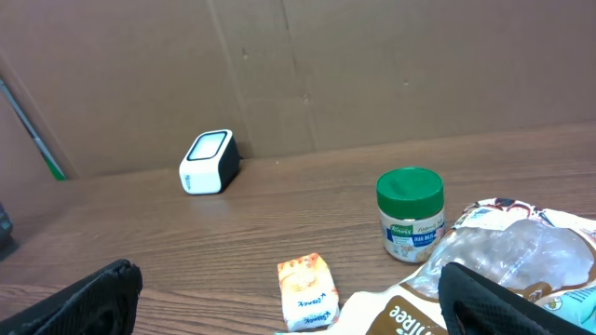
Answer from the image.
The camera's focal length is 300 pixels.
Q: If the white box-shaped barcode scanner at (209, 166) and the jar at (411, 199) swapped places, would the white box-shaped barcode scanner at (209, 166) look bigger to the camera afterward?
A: Yes
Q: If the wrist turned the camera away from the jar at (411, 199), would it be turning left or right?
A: Left
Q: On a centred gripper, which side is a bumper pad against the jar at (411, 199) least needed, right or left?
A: Left
